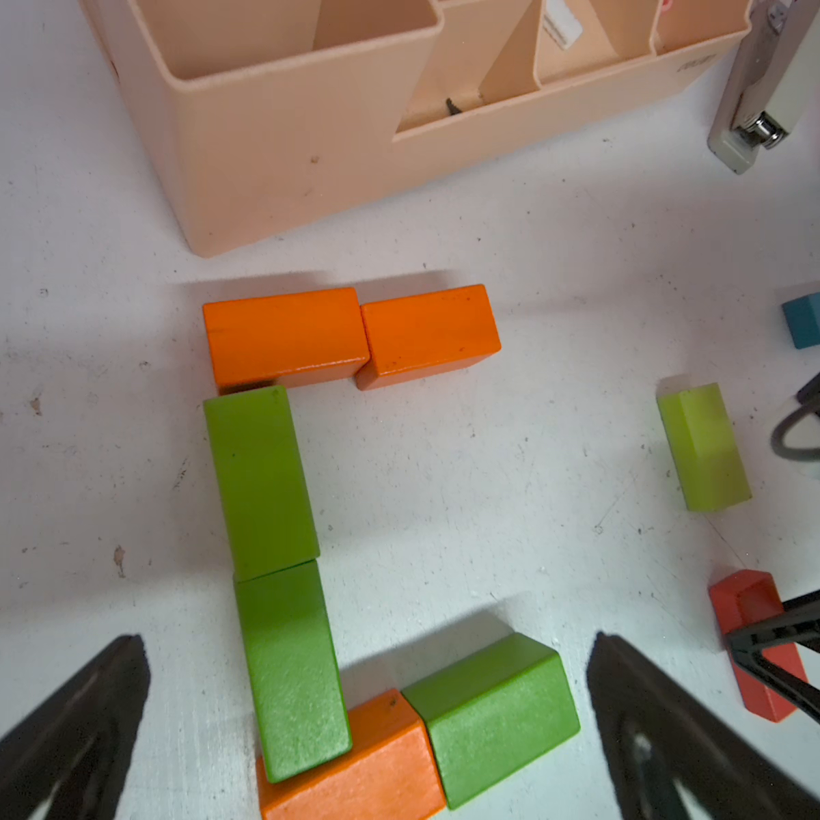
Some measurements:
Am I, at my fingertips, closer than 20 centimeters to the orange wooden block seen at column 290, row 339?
yes

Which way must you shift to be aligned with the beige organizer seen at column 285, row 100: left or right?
left

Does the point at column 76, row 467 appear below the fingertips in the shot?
no

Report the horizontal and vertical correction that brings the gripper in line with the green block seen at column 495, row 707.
4.9 centimeters to the right, 8.1 centimeters down

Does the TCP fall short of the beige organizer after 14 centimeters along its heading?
no

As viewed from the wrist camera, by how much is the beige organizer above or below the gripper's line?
10.1 centimeters up

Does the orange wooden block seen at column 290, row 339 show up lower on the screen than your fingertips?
no

